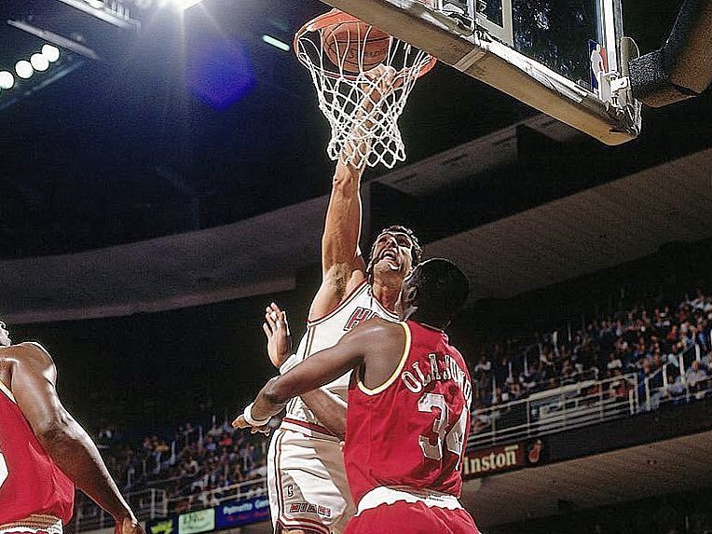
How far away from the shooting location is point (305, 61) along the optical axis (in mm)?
5829

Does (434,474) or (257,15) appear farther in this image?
(257,15)

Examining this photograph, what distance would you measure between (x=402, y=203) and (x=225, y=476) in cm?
486

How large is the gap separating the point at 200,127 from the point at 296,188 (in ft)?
5.63

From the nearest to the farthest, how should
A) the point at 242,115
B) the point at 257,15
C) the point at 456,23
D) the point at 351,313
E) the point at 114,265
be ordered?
1. the point at 456,23
2. the point at 351,313
3. the point at 257,15
4. the point at 242,115
5. the point at 114,265

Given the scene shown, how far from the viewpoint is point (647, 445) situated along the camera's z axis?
1280cm

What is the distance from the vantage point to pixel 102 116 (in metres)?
16.6

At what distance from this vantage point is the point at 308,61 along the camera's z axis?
575cm

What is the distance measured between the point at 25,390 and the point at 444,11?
180 cm

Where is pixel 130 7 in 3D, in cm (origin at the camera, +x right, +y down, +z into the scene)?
(-182, -210, 907)

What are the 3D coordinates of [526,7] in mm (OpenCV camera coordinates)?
(569, -866, 3719)

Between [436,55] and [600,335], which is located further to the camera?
[600,335]

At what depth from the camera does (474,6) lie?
3.50 metres

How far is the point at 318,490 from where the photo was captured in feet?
15.3

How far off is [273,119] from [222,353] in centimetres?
560

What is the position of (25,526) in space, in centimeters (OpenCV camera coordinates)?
(-108, 84, 365)

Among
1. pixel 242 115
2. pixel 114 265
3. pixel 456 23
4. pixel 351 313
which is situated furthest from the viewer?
pixel 114 265

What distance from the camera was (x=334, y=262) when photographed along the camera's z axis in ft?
16.8

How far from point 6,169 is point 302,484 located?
572 inches

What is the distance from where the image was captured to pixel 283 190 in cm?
1731

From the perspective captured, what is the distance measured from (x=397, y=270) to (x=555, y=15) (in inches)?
58.6

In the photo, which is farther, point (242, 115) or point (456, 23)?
point (242, 115)

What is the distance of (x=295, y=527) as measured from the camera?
4.58m
